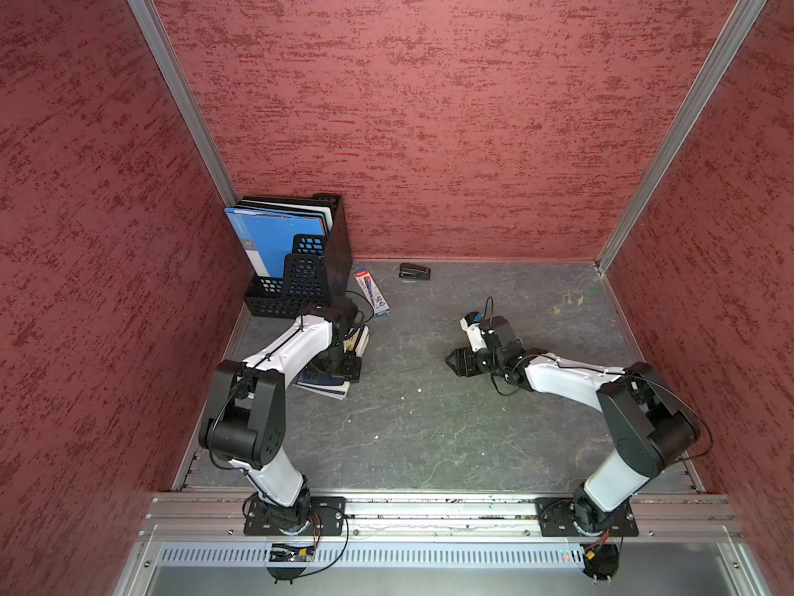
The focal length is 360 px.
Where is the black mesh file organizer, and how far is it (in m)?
(319, 266), 0.875 m
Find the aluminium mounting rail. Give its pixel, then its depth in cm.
(404, 518), 76.8 cm
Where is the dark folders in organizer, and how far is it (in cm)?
(275, 204), 93.4 cm
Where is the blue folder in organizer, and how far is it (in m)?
(267, 238), 0.940 m
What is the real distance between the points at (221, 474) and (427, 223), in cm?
85.7
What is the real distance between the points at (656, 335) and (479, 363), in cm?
56.9
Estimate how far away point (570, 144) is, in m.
0.94
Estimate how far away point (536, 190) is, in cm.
104.5
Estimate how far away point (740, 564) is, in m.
0.71
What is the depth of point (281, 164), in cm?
98.9
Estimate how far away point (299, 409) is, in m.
0.91
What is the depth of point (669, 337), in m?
0.96
